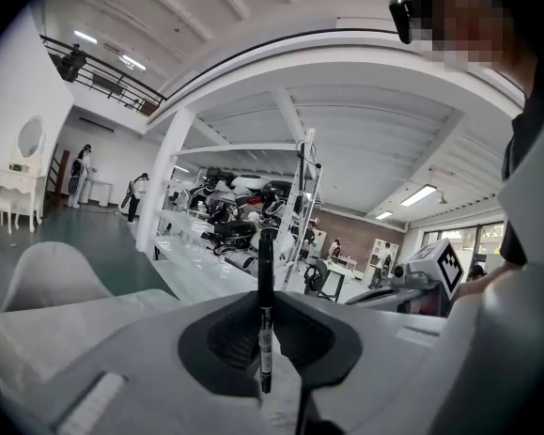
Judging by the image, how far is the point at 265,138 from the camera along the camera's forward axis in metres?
2.78

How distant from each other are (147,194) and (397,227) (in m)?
7.09

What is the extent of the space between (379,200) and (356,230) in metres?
1.44

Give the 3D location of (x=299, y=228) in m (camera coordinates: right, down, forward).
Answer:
(0.249, 0.102, 1.278)

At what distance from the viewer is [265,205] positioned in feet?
2.94

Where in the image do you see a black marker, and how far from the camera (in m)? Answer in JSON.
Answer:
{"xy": [266, 310], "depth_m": 0.097}

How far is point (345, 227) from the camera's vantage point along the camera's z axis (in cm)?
500.3

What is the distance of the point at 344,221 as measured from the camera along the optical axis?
505.2 cm

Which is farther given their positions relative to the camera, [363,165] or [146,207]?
[363,165]

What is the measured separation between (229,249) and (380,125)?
2363 millimetres

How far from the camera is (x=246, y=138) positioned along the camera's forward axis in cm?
295.0

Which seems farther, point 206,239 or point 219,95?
point 219,95

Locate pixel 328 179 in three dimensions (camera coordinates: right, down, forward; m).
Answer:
(1.613, -1.082, 3.872)

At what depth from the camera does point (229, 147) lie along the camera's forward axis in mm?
1172

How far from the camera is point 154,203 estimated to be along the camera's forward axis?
1.77 meters

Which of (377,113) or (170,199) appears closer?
(377,113)

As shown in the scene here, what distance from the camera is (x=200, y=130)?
256.3cm

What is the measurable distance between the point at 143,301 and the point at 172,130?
2442 millimetres
